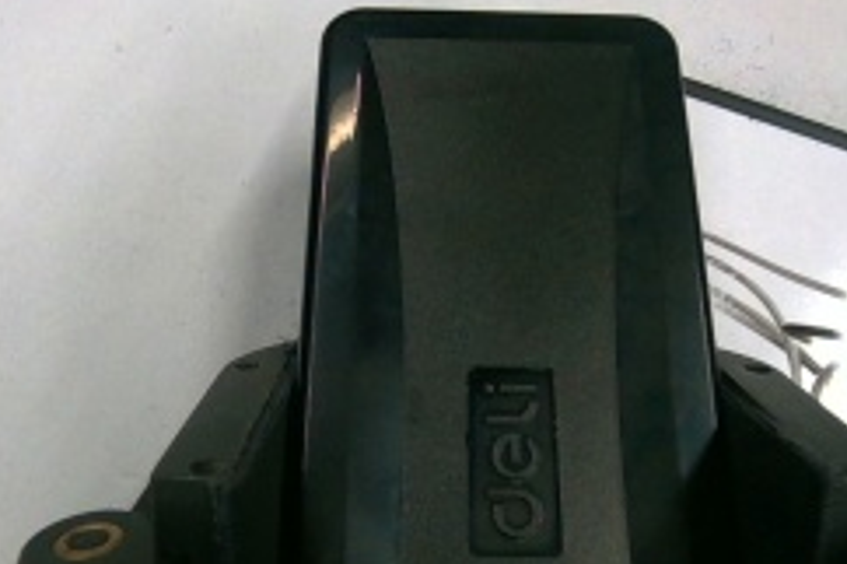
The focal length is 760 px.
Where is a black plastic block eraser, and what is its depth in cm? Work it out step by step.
Position in the image: (498, 390)
Opposite edges: (306, 392), (712, 392)
Apparent size = 712 - 306 = 406 px
Real size ≈ 4.3 cm
Distance from the camera = focal length · real size / apparent size = 760 · 4.3 / 406 = 8.0 cm
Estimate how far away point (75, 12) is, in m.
0.147
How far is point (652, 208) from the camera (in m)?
0.086
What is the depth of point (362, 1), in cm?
14.7
